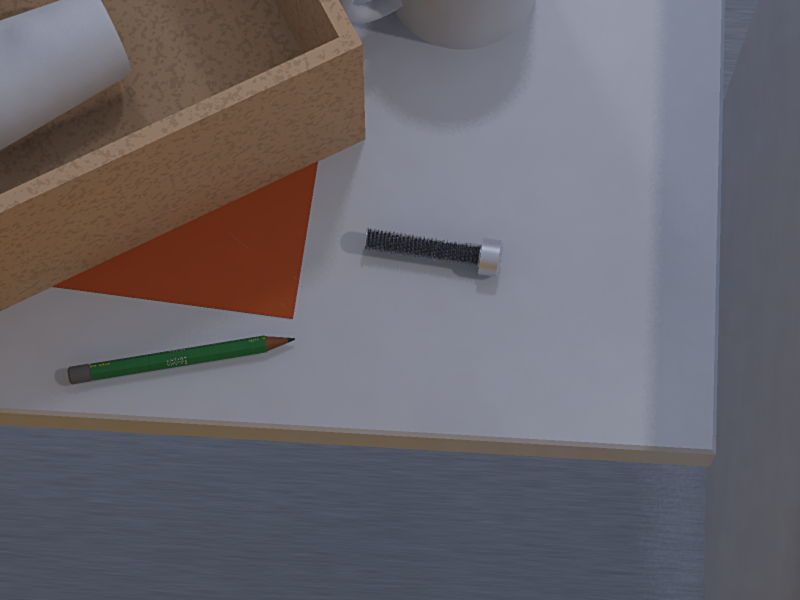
distance between the bolt at (439, 249) and the pencil at (174, 358): 143 millimeters
the pencil at (174, 358) distance from viewpoint: 1182 millimeters
distance from pixel (194, 553) to pixel (126, 151): 1019 millimeters
the bolt at (439, 249) depth value: 1195 millimeters
pixel (541, 361) range from camera: 1191 millimeters
